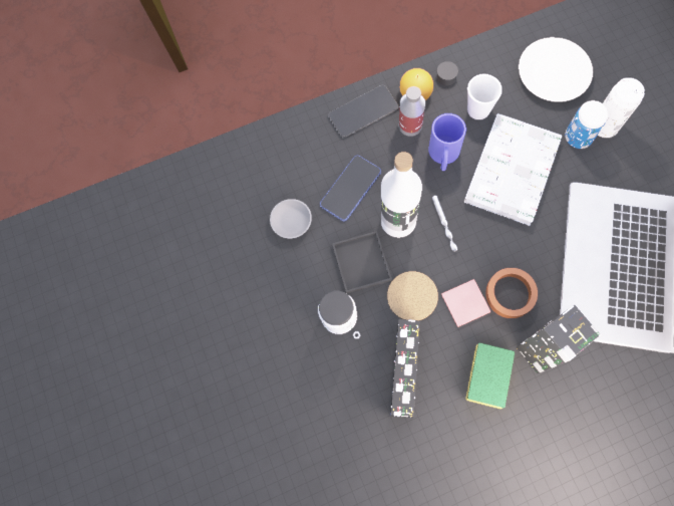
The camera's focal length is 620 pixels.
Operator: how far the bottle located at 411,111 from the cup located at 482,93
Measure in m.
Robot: 0.20 m
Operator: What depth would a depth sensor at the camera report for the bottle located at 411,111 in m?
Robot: 1.28 m
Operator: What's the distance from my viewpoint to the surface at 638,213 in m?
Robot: 1.28 m
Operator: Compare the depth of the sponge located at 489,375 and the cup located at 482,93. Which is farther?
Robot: the cup
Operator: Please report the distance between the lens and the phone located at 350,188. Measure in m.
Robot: 1.35 m
